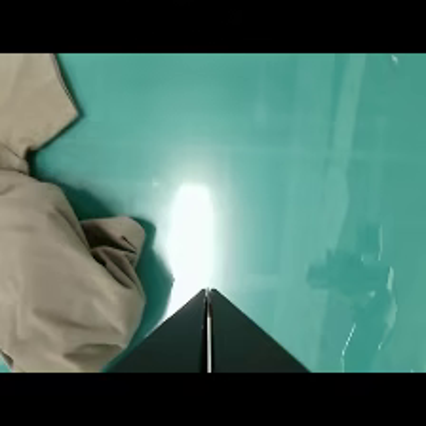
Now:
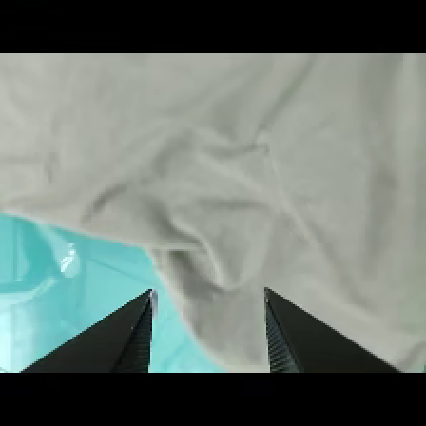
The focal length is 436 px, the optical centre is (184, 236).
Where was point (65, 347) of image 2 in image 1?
on the gripper
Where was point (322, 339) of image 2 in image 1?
on the gripper
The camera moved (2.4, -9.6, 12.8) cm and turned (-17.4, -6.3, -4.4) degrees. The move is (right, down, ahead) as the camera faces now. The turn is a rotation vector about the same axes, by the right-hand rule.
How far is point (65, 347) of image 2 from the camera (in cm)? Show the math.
In image 1: it moves with the camera, so can't triangulate
Depth ~ 11.6 cm
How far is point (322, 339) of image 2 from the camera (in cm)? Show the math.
In image 1: it moves with the camera, so can't triangulate
Depth ~ 12.3 cm
